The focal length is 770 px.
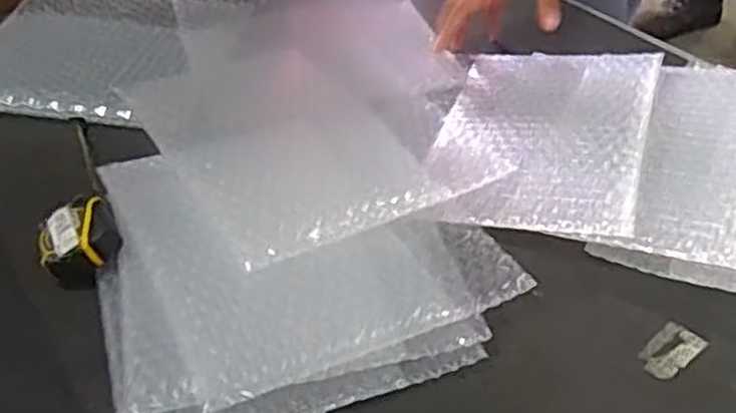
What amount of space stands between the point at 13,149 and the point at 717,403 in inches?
22.59

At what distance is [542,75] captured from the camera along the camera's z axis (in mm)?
724

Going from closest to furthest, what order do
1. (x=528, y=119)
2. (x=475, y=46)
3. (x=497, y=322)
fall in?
(x=497, y=322) → (x=528, y=119) → (x=475, y=46)

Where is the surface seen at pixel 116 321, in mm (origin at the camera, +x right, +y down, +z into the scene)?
(-171, 78, 526)

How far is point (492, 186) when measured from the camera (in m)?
0.594

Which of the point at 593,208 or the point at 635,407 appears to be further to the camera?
the point at 593,208

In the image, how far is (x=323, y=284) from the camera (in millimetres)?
511

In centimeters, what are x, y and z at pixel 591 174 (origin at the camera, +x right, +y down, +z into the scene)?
(17.0, -2.4, 58.8)

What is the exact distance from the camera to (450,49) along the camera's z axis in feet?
2.500

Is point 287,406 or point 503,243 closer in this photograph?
point 287,406

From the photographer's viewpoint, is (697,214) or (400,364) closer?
(400,364)

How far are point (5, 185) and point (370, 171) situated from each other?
296 mm

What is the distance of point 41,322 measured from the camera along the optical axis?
54.8 cm

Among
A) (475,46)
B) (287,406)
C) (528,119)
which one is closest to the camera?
(287,406)

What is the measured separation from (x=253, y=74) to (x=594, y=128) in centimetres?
31.2

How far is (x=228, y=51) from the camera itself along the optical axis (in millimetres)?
773

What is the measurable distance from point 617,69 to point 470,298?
30.3 cm

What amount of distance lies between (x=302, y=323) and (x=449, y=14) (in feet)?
1.251

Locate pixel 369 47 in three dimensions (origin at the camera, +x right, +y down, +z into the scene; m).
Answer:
(0.001, -0.156, 0.758)

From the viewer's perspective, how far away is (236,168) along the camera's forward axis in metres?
0.583

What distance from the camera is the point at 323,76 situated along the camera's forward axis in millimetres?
712

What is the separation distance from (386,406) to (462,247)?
0.448 feet

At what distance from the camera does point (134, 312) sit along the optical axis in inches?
20.34
